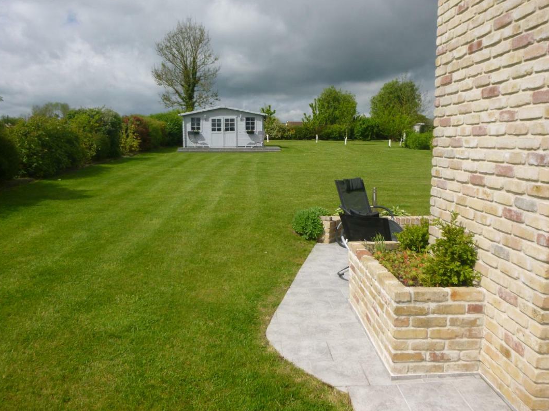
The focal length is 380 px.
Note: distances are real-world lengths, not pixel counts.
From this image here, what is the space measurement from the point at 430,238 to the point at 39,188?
36.5ft

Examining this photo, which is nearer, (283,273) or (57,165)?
(283,273)

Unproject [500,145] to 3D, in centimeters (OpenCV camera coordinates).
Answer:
(160, -43, 272)

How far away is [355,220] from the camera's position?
4.87 metres

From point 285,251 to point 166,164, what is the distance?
13256 mm

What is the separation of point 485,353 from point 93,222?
7194 millimetres

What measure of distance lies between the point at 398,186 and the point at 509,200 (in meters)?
11.3

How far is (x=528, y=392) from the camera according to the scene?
8.12 ft

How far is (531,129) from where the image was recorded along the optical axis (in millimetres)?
2396

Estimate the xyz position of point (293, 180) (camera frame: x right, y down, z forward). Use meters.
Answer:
(0.70, -0.91, 14.15)

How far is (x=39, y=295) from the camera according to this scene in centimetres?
447

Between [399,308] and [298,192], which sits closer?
[399,308]

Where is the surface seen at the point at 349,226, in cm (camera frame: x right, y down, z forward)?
(97, 28, 498)

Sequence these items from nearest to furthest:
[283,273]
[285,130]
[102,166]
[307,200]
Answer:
[283,273] < [307,200] < [102,166] < [285,130]

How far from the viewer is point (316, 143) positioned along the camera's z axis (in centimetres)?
3525

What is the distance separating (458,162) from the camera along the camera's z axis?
333 centimetres

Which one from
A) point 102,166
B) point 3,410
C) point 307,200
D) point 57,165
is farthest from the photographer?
point 102,166

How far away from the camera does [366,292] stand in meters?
3.70

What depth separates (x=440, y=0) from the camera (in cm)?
366

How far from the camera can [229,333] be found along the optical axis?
3727 mm

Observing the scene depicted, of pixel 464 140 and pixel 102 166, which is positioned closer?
pixel 464 140

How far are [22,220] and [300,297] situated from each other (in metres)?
6.19

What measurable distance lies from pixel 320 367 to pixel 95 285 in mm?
3087
